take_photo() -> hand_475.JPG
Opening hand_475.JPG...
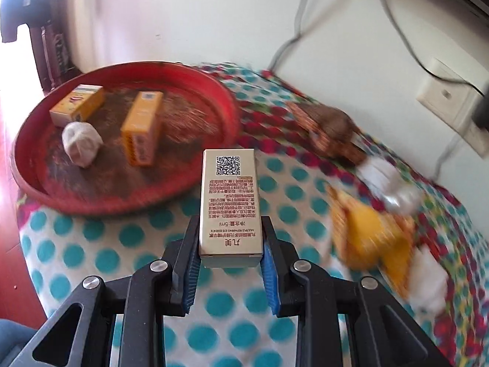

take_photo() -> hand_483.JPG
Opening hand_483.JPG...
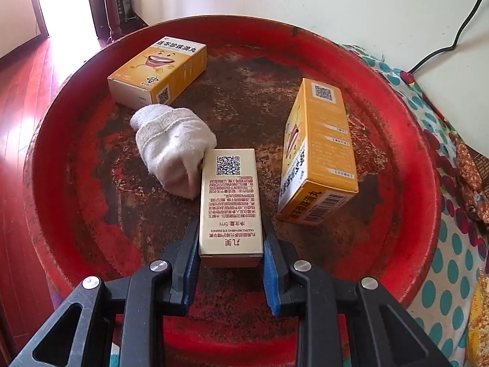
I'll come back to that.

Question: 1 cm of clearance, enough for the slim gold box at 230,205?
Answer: No.

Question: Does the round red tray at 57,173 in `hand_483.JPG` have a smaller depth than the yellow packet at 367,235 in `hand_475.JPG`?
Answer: Yes.

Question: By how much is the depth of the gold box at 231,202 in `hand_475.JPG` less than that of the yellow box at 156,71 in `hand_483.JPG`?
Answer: 5.9 cm.

